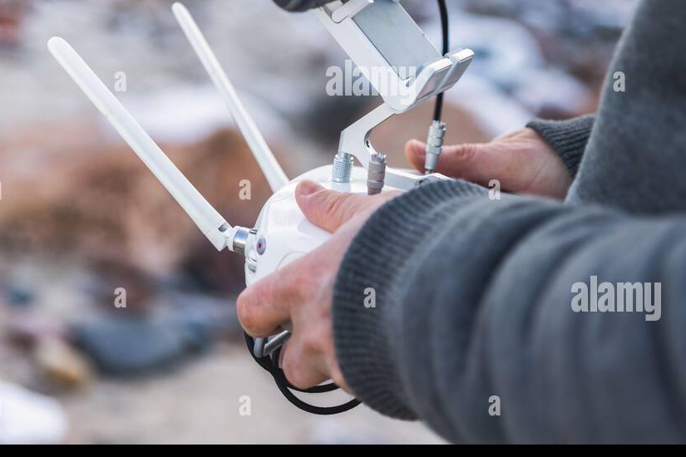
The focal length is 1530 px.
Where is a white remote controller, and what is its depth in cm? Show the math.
Location: (274, 213)
Edge pixels: (51, 41), (327, 236)
Size in the image = √((327 − 51)² + (236 − 41)²) = 338 px
Actual size ≈ 21.7 cm
Depth = focal length × actual size / size in the image = 1530 × 21.7 / 338 = 98.2 cm
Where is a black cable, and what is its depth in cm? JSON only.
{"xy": [445, 30], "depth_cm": 106.9}
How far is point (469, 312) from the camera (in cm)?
78.9
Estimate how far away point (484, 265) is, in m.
0.80
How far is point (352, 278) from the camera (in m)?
0.85
